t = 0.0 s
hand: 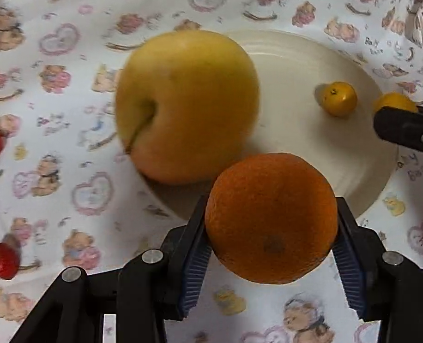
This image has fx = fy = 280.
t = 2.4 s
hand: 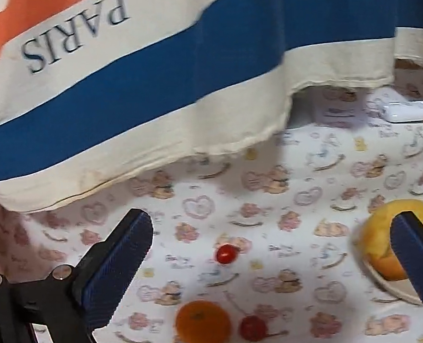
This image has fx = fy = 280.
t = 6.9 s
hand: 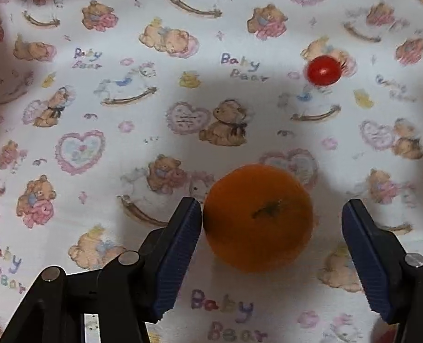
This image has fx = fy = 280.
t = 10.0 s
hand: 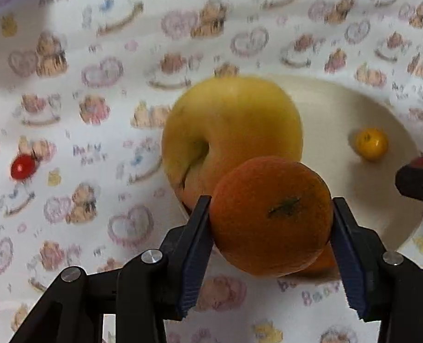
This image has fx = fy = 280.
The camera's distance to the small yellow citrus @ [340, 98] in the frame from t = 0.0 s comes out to 19.2cm.
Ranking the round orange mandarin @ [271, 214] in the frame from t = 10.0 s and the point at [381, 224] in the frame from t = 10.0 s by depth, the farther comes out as the point at [381, 224] in the frame from t = 10.0 s.
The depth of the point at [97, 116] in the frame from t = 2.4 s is 24.9cm.
